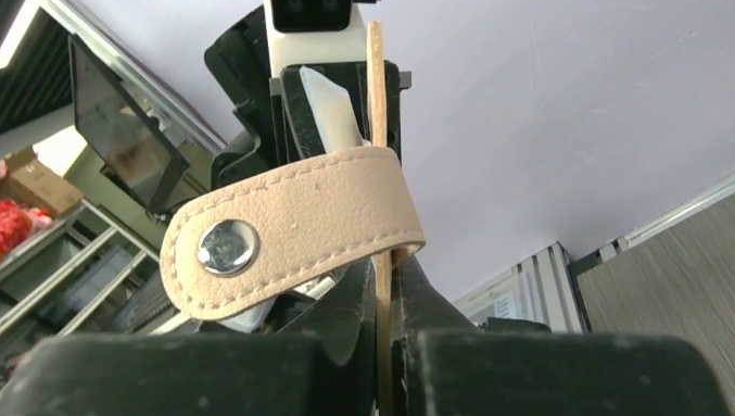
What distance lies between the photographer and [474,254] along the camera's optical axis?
0.792 m

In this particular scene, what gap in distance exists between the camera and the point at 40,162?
378.2 cm

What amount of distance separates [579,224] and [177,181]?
1.958 feet

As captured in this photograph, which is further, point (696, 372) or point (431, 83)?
point (431, 83)

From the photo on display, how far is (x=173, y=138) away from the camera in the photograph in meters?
0.735

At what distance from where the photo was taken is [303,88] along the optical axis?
0.235 m

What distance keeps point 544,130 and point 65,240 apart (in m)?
4.146

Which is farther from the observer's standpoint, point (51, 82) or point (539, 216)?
point (51, 82)

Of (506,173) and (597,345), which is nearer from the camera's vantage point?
(597,345)

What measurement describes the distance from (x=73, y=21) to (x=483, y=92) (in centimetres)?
58.5

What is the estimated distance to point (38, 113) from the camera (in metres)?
4.126

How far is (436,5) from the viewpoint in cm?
59.4

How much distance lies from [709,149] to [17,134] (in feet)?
15.604

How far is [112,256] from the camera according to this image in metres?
3.922

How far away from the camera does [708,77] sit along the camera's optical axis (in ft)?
1.880

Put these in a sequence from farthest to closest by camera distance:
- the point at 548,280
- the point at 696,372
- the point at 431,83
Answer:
1. the point at 548,280
2. the point at 431,83
3. the point at 696,372

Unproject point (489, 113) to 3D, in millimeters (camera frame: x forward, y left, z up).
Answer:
(657, -174, 134)

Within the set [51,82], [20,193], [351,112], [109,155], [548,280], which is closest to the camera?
[351,112]

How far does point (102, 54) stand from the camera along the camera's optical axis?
0.693 m

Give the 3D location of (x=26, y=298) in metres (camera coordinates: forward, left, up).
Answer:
(3.450, 2.414, -0.638)

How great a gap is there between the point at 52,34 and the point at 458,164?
4018 millimetres

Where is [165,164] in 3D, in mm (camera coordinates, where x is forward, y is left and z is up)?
(628, 264, 57)

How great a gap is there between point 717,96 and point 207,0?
2.273 ft
